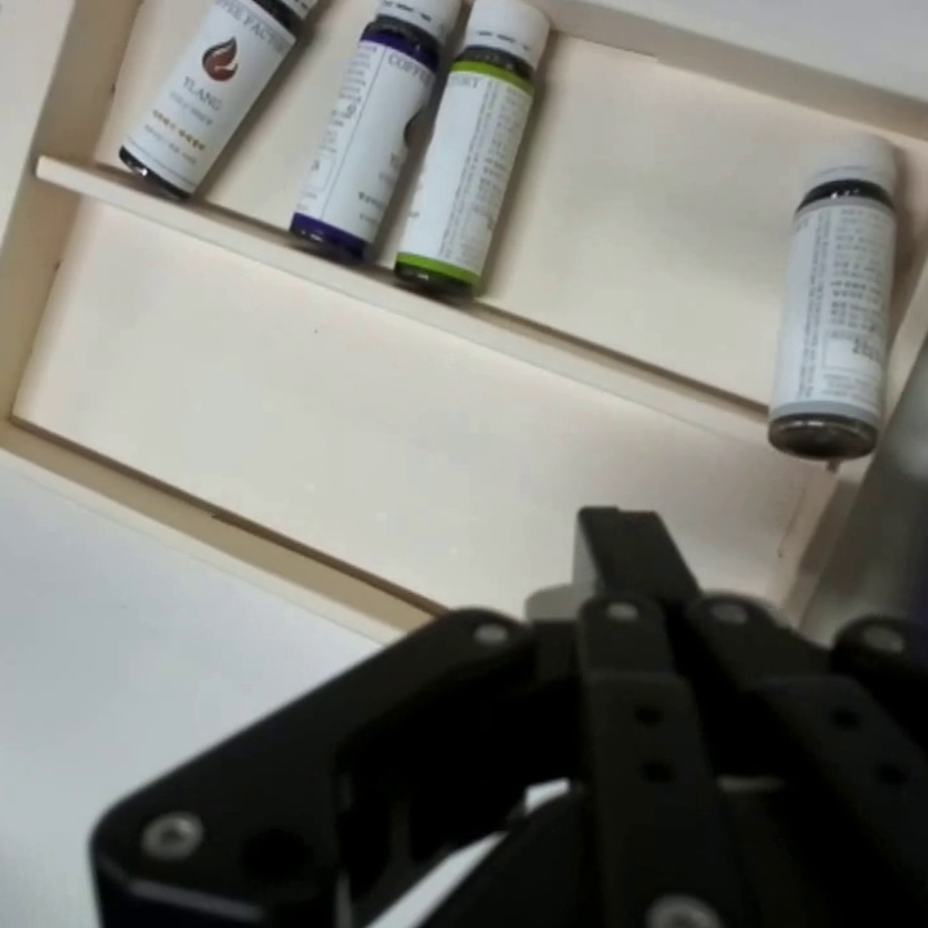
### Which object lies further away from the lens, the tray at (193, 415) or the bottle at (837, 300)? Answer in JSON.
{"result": "tray"}

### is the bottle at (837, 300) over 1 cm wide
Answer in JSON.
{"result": true}

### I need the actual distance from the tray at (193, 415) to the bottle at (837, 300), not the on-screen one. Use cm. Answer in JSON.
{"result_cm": 18.9}

